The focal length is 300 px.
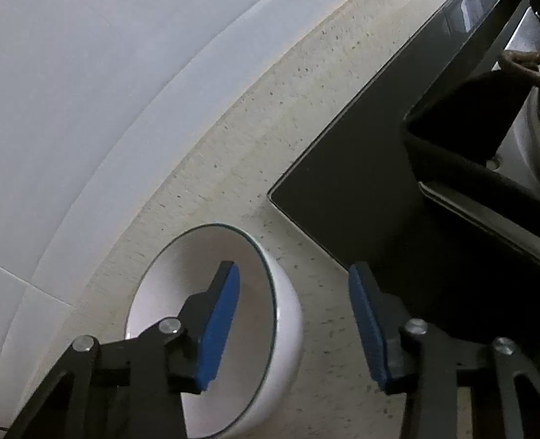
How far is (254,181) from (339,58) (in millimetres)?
150

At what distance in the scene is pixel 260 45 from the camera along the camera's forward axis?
26.2 centimetres

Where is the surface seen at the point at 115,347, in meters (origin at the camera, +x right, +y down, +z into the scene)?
(-0.050, 0.041, 0.081)

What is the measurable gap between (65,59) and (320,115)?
0.741 feet

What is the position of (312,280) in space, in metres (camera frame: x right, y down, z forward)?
(0.026, 0.039, 0.187)

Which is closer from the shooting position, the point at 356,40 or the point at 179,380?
the point at 179,380

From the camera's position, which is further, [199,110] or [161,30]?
[199,110]

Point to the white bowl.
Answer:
(241, 378)

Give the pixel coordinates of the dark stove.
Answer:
(364, 160)

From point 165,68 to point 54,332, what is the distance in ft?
1.068

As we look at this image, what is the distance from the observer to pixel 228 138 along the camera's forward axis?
0.917ft

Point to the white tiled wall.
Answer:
[68, 32]

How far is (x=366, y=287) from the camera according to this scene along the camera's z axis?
0.333 ft

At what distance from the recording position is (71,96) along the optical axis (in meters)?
0.199

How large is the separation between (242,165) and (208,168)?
3.8 cm

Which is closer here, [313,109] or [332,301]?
[332,301]

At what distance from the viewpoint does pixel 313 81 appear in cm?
26.4

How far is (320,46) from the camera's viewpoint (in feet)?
0.903

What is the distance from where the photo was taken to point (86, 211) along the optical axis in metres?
0.252

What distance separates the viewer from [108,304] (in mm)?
269
